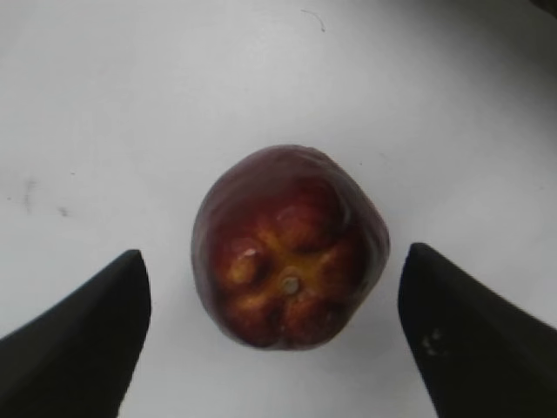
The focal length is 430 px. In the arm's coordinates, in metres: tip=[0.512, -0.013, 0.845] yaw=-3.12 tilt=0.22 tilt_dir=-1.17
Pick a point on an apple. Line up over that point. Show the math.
Apple: at (289, 245)
Going straight down, the gripper lands at: (276, 282)
Gap right in the picture ~ 0.004 m
Gap up in the picture ~ 0.014 m
Picture right, in the arm's axes = (cos(yaw), sin(yaw)) = (cos(-3.12), sin(-3.12)) = (-1.000, -0.022)
Picture up, in the arm's axes = (-sin(yaw), cos(yaw)) = (0.022, -1.000)
Move = gap right * picture right + gap up * picture up = 0.004 * (-1.000, -0.022) + 0.014 * (0.022, -1.000) = (-0.004, -0.014) m
New position = tip + move = (0.512, -0.013) + (-0.004, -0.014) = (0.508, -0.027) m
Length of the move = sqrt((-0.004)**2 + (-0.014)**2) = 0.015 m
Lined up before moving (within 0.02 m)? 0.015 < 0.02, so yes
